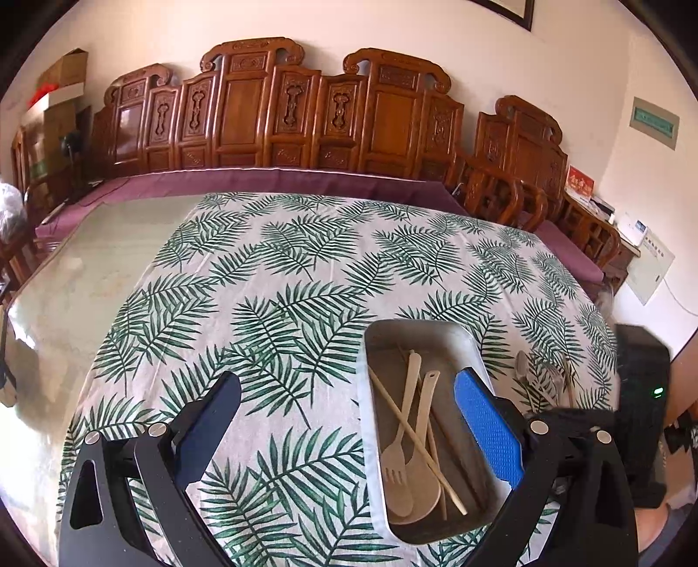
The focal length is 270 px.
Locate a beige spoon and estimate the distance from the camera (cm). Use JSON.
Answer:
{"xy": [421, 475], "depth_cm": 18.8}

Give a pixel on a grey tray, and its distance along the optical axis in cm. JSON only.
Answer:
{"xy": [436, 330], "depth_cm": 28.1}

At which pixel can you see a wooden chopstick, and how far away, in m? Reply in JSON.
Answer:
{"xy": [569, 383], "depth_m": 0.292}

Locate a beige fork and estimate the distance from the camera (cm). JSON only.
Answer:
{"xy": [399, 449], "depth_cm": 21.5}

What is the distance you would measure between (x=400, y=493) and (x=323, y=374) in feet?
0.475

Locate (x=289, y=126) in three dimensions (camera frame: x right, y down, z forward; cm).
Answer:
(-26.9, -77.6, 102.1)

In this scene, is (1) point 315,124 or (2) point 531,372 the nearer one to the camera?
(2) point 531,372

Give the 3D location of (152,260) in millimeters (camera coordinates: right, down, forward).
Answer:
(-331, -61, 361)

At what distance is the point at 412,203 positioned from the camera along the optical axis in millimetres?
944

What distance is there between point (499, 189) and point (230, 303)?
942 mm

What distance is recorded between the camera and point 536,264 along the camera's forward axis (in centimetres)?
54.8

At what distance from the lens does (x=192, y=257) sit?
0.381m

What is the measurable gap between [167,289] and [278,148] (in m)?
1.008

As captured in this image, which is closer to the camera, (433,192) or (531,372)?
(531,372)

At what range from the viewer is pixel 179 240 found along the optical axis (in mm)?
411

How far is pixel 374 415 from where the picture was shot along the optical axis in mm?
190

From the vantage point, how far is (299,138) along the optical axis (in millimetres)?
1050

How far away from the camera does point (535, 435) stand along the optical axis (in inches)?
2.40

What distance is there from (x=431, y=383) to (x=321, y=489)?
0.494 feet

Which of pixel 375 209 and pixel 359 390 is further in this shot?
pixel 375 209

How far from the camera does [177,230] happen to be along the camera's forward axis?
0.435 m
